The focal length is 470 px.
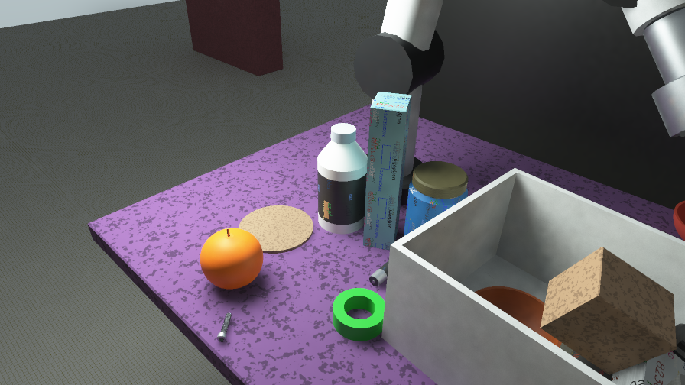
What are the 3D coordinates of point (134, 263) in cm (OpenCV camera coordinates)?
(-24.5, 8.4, 55.5)

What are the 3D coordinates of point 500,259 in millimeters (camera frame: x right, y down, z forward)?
(190, 80, 568)

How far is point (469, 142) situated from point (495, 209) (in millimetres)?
339

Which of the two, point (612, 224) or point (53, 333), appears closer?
point (612, 224)

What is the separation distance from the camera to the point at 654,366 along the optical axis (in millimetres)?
352

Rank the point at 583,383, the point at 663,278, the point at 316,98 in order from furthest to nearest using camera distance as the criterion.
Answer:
the point at 316,98, the point at 663,278, the point at 583,383

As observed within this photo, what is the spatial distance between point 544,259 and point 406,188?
0.199 meters

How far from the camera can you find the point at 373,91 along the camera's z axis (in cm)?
58.8

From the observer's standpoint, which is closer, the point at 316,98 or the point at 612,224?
the point at 612,224

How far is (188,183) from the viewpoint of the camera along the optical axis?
0.702 m

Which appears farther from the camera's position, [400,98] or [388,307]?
[400,98]

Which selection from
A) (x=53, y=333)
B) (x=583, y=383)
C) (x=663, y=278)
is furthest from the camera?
(x=53, y=333)

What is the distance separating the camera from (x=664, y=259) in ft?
1.405

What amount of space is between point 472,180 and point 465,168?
0.037m

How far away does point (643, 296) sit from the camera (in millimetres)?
347

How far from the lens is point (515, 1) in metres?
0.797

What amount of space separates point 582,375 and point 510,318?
56mm

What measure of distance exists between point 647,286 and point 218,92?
252.3cm

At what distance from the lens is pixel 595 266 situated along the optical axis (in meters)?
0.356

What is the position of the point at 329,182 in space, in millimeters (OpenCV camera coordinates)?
(-16, -12, 571)

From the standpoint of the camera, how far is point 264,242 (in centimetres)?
58.5

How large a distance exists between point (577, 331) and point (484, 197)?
16.1 cm

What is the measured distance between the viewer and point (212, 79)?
2.799 metres
